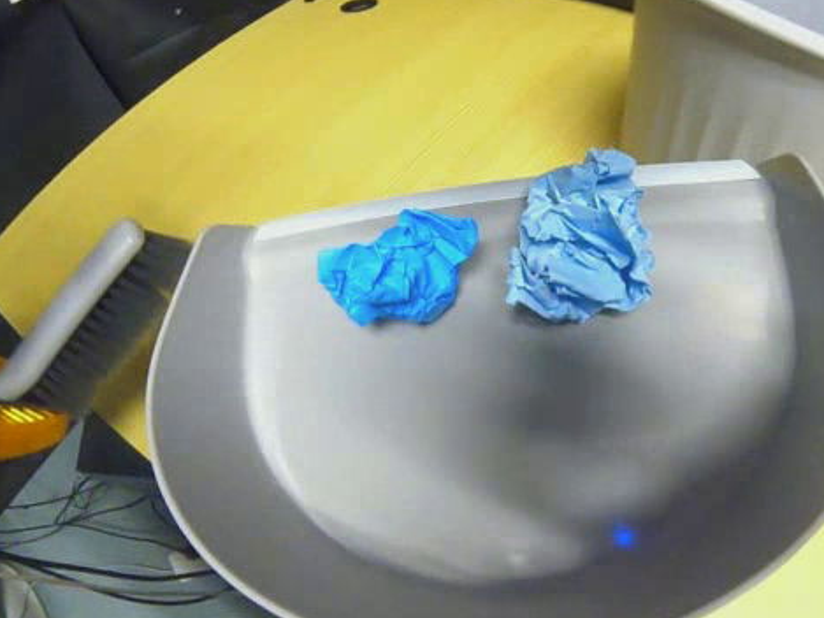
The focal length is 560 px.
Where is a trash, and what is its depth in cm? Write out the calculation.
Pixel: (585, 243)
Opposite edges: (520, 229), (647, 240)
Size in the image = √((647 - 520)² + (240 - 229)²) = 127 px
Real size ≈ 3.8 cm
Distance from the camera = focal length · real size / size in the image = 560 · 3.8 / 127 = 16.8 cm
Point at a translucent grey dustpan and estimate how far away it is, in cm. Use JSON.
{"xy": [492, 488], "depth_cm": 15.3}
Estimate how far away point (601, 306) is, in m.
0.159
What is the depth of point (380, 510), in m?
0.154
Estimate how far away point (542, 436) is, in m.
0.155
